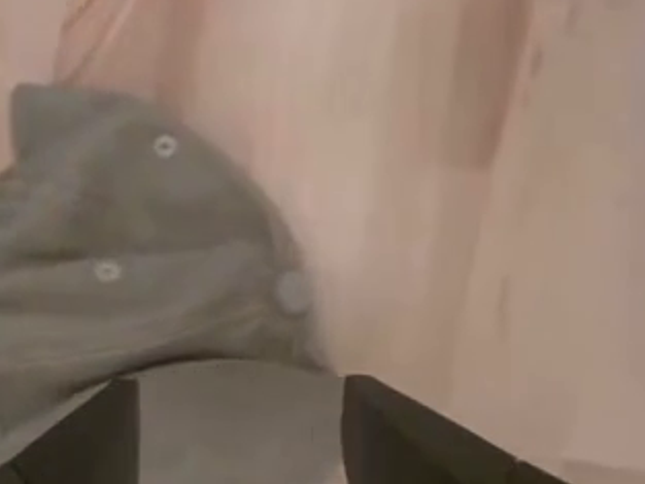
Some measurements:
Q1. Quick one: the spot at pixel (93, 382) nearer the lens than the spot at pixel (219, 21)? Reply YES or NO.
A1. YES

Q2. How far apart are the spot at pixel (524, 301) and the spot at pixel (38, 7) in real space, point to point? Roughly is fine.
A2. 24 centimeters

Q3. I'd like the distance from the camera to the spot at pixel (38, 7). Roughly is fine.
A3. 28 centimeters

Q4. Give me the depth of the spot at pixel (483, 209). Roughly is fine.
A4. 28 centimeters

